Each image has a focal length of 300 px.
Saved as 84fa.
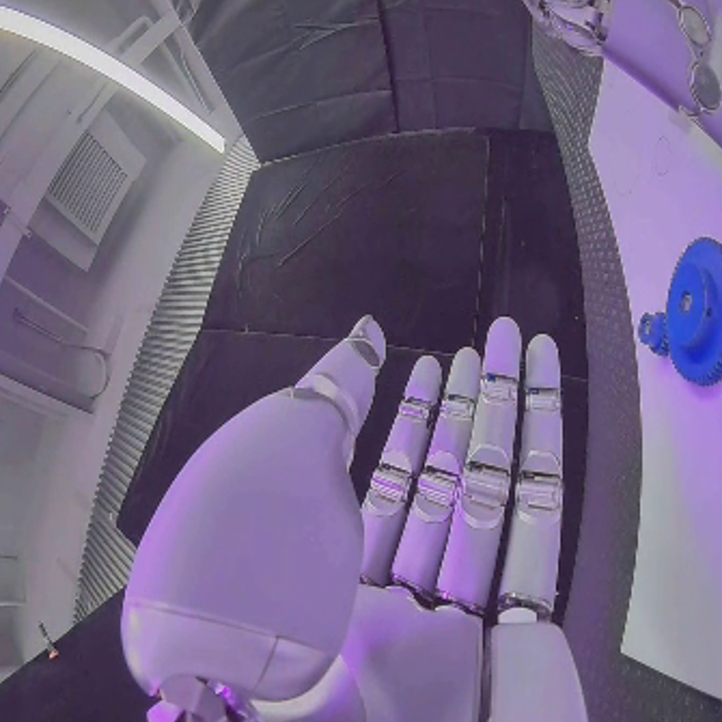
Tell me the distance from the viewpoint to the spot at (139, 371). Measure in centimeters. 131.5 cm.
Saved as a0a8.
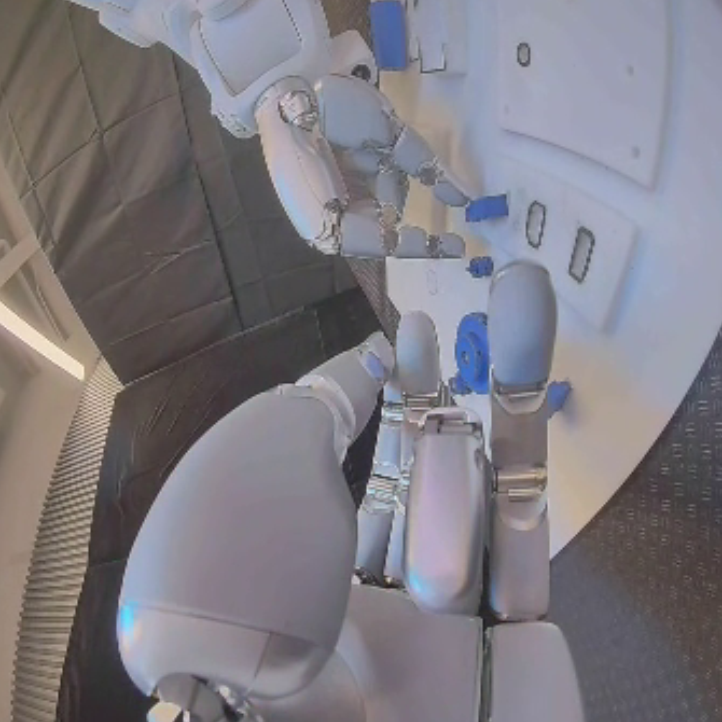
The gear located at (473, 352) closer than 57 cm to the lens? Yep.
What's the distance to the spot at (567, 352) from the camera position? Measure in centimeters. 16.3 cm.
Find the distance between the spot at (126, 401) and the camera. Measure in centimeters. 111.7 cm.
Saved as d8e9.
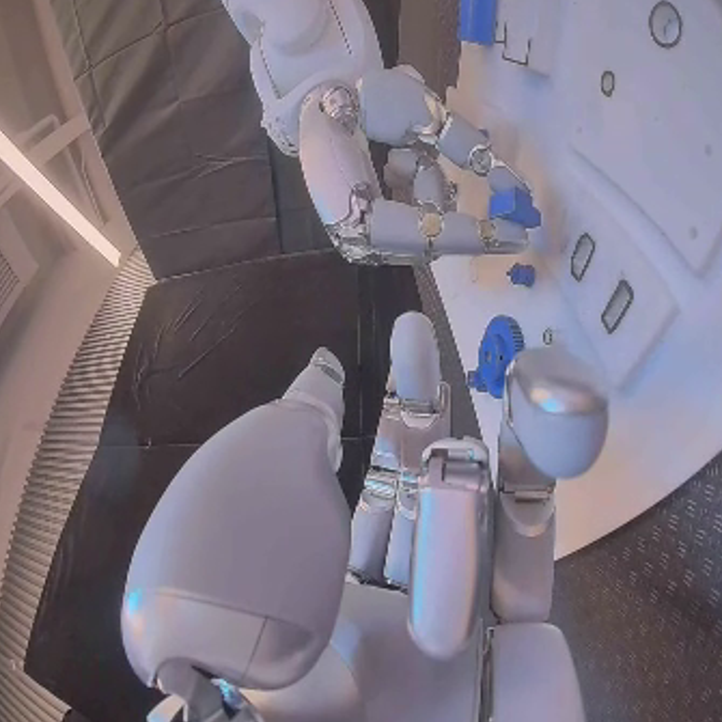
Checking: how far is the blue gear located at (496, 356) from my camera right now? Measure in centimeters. 24.4 cm.
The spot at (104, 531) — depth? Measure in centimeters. 70.3 cm.
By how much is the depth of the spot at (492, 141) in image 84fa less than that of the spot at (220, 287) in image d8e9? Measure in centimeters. 30.7 cm.
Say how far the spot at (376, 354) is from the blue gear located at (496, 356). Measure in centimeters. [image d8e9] 70.7 cm.
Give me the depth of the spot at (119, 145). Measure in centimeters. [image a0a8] 74.7 cm.
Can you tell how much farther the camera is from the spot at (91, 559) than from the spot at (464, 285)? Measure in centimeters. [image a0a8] 45.2 cm.
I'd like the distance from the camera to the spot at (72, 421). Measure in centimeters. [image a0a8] 114.1 cm.
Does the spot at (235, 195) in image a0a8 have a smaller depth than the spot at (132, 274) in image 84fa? Yep.
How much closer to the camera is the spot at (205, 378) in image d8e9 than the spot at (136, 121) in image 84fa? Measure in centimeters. 56.4 cm.
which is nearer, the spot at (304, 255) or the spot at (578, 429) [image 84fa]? The spot at (578, 429).
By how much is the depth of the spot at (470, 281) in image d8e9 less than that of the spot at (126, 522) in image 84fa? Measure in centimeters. 60.7 cm.
